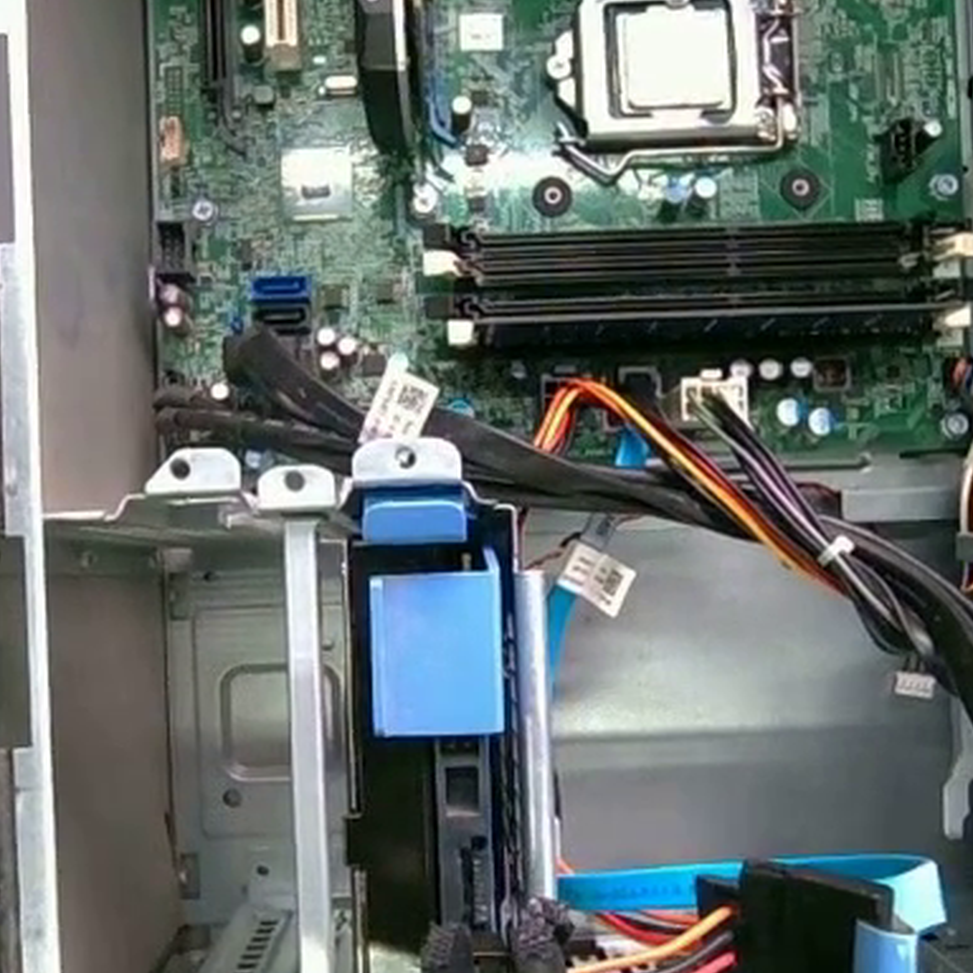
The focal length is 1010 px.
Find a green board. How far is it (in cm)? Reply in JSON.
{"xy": [875, 8], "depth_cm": 30.2}
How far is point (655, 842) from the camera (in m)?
0.320
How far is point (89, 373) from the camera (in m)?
0.240
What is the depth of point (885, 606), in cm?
24.2
